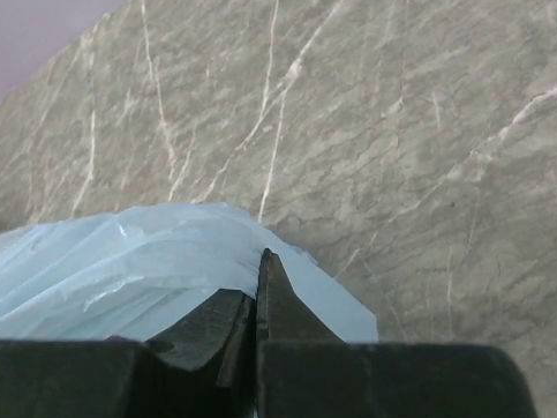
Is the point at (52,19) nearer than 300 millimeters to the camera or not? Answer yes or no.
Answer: no
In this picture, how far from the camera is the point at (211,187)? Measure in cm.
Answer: 38 centimeters
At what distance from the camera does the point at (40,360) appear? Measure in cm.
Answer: 3 centimeters
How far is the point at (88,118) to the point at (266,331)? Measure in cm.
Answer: 53 centimeters
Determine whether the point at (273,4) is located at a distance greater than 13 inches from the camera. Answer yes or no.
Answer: yes
